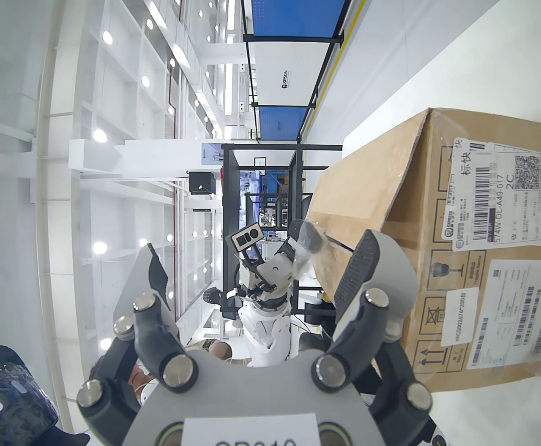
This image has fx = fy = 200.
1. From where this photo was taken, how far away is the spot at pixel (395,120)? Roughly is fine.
43 centimeters
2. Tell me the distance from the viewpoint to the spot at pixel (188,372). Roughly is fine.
6 centimeters
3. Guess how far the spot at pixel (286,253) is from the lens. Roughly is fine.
34 centimeters
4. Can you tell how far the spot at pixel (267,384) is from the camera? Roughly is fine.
6 centimeters
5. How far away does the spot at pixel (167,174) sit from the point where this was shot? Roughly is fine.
384 centimeters
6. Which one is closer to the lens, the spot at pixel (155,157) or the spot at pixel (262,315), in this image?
the spot at pixel (262,315)
